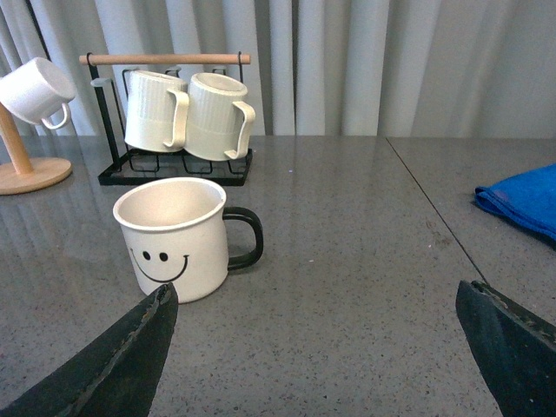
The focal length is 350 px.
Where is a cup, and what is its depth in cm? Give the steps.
Location: (175, 237)
Endpoints: (130, 256), (251, 212)
Size in the image = √((251 − 130)² + (256 − 212)²) = 129 px
True size ≈ 10.6 cm
Depth = focal length × true size ÷ size in the image = 350 × 10.6 ÷ 129 = 28.8 cm
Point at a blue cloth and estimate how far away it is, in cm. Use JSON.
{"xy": [521, 202], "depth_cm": 41.7}
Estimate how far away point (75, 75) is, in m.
0.68
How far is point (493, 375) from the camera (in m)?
0.08
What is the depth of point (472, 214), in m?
0.43
